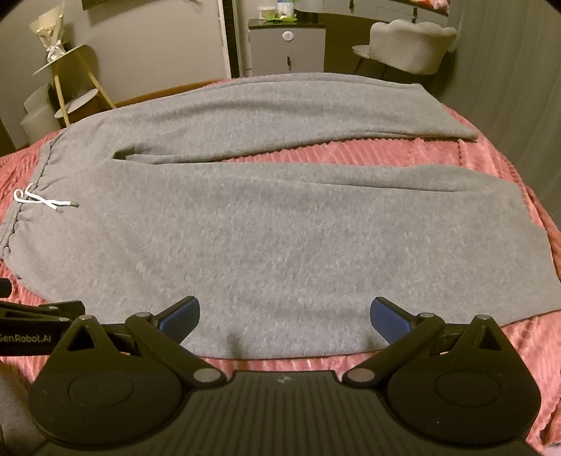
- Compare the spot at pixel (x=323, y=142) with the pale cushioned chair seen at (x=410, y=46): which one is closer to the camera?
- The spot at pixel (x=323, y=142)
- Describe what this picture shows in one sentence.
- A black robotic gripper is held over a grey piece of fabric with a white cord, spread out on a pinkish-red ribbed cover, with furniture in the background.
- Guess how far the spot at pixel (x=474, y=305) is from the lens. Report lengths in cm.
- 21.6 cm
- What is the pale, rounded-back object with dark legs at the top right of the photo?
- A chair
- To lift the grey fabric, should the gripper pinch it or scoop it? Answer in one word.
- Pinch
- Please identify which of the spot at pixel (x=421, y=248) and the grey cabinet seen at (x=286, y=49) is nearest the camera.
- The spot at pixel (x=421, y=248)
- How much distance separates the camera from the pink ribbed plush blanket seen at (x=491, y=151)? Report lengths in cm.
- 38.4 cm
